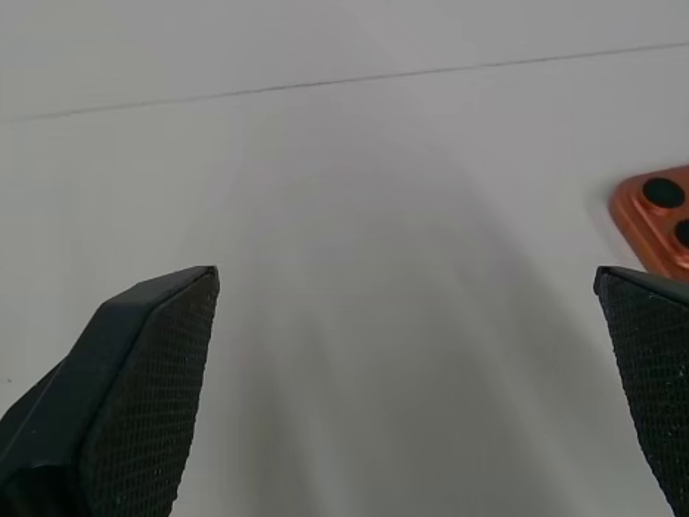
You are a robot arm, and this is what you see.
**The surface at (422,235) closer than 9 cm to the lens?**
no

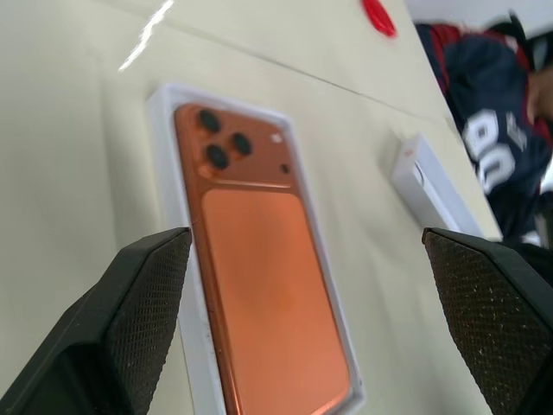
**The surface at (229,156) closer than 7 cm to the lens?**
no

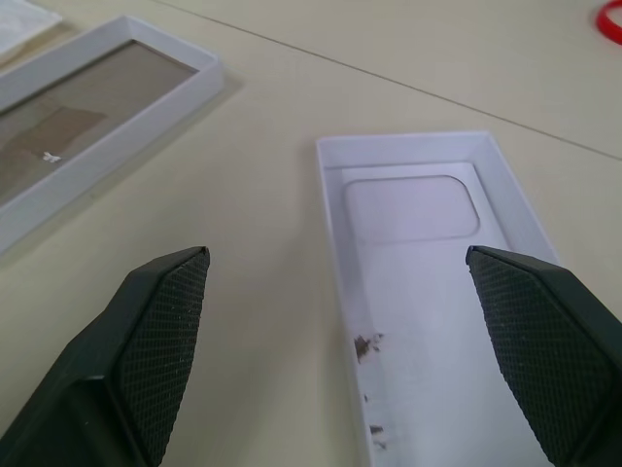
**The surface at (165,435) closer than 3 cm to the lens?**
no

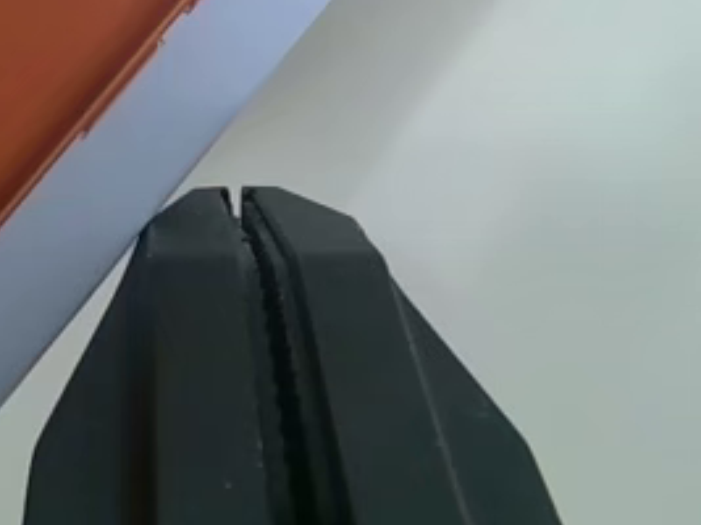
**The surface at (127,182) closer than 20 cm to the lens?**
yes

